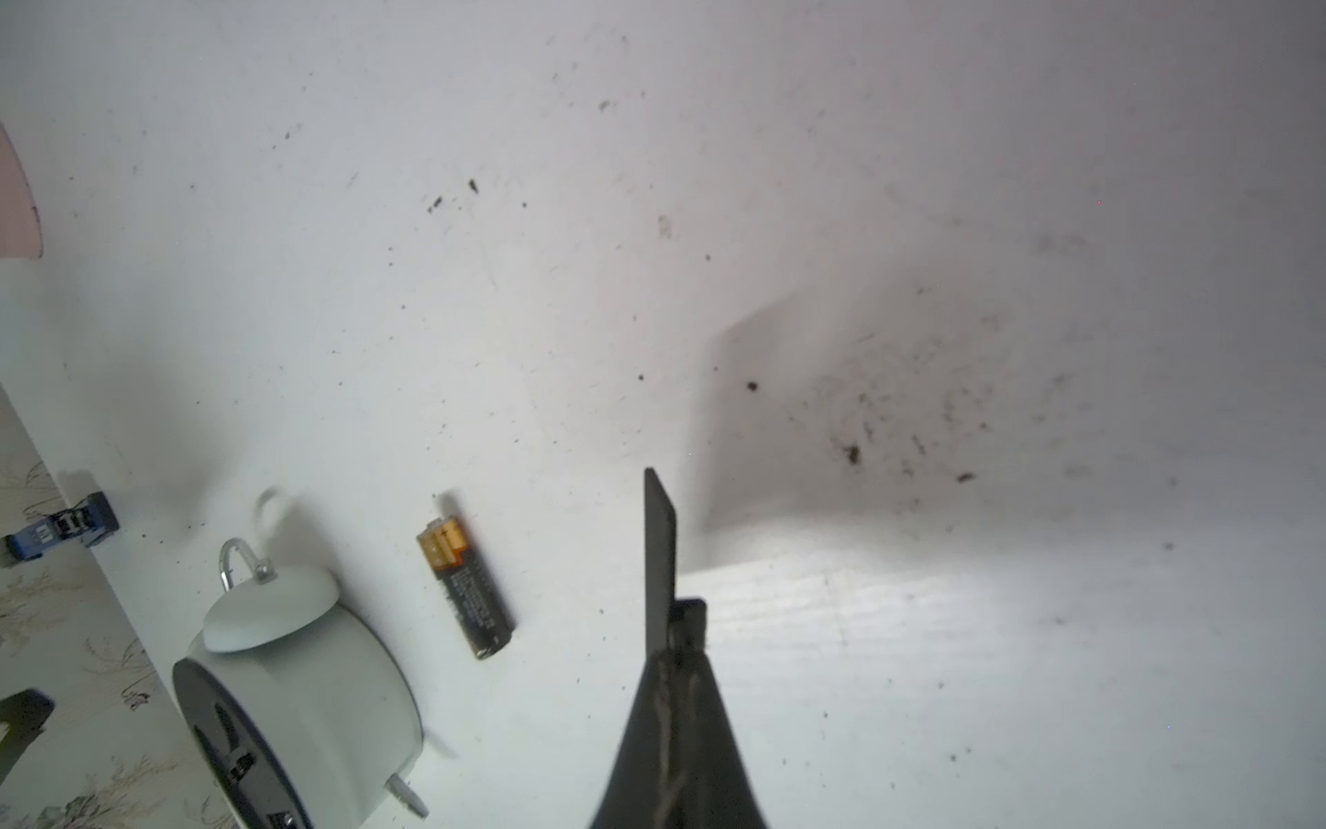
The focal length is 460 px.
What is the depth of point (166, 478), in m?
0.328
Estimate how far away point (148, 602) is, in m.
0.457
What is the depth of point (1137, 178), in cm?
6.9
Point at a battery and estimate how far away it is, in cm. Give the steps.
Pixel: (444, 542)
Opposite edges: (435, 519), (499, 648)
Span in the image = sqrt((499 - 435)^2 + (648 - 519)^2) = 144 px
True span: about 4.9 cm
Depth = focal length * true span / span in the image = 460 * 4.9 / 144 = 15.7 cm
